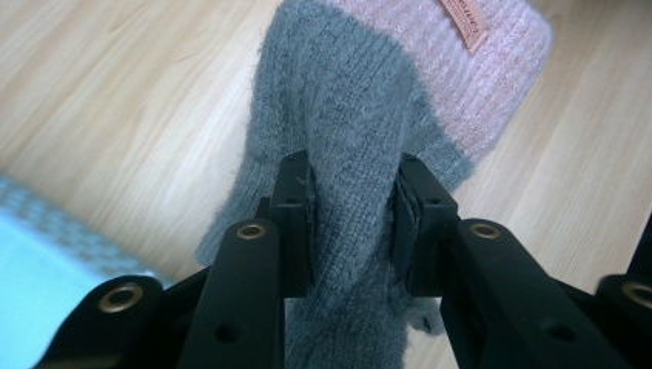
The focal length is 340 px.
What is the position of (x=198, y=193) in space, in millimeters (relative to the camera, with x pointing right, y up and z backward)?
(-91, -7, -237)

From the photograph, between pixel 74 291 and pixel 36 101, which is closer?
pixel 74 291

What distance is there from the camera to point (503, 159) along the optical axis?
0.782 ft

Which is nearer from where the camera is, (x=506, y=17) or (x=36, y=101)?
(x=506, y=17)

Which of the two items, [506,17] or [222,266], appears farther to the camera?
[506,17]

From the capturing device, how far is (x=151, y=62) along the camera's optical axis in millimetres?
258

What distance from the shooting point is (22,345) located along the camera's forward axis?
0.701 ft

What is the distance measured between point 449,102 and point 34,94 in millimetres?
304

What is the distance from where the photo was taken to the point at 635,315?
5.4 centimetres

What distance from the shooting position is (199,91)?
0.253 metres

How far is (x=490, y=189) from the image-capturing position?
0.234 metres

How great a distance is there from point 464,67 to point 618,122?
21.7 cm

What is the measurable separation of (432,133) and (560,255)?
0.177 metres

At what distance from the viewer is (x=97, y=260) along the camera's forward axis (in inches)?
8.29

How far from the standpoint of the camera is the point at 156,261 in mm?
229

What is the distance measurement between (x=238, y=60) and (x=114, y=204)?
0.139m

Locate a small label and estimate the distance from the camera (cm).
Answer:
(466,22), 10.3 cm

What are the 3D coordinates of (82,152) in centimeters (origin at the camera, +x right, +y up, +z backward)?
(-18.0, 2.4, -24.5)
